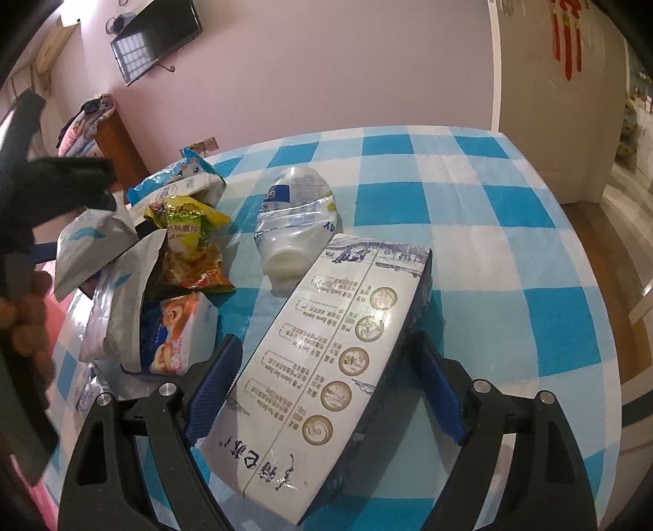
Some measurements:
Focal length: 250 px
Q1. Estimate the distance from the camera to pixel (x=454, y=396). Measure in m.
A1. 0.068m from the camera.

Q2. Are the camera and pixel (x=146, y=380) less than 0.23m apart?
A2. yes

Q3. What is the depth value of pixel (x=182, y=324)? Measure in m.
A3. Pixel (x=182, y=324) sits about 0.127m away.

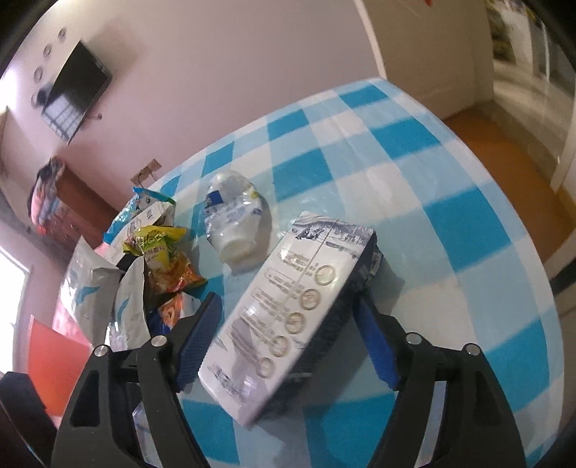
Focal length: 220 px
Q4. Estimate the distance from the camera to pixel (x=187, y=93). Measure in m.
A4. 0.992m from the camera.

Q5. Are the camera and pixel (x=345, y=313) less than 0.3m apart?
A5. yes

Q6. What is the depth value of pixel (x=393, y=191)? Measure in m.
A6. Pixel (x=393, y=191) sits about 0.161m away.

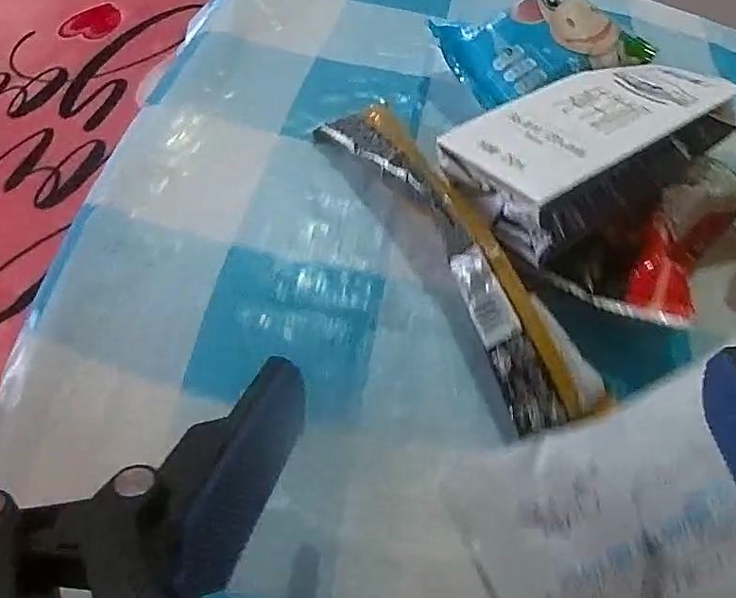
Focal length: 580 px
Q7. Estimate the distance from the camera to pixel (x=241, y=143). Measure in m.
A7. 0.226m from the camera.

Q8. Are the camera and pixel (x=365, y=180) less than 0.096m apart?
A8. no

Q9. What is the depth value of pixel (x=675, y=394)? Measure in m.
A9. Pixel (x=675, y=394) sits about 0.148m away.

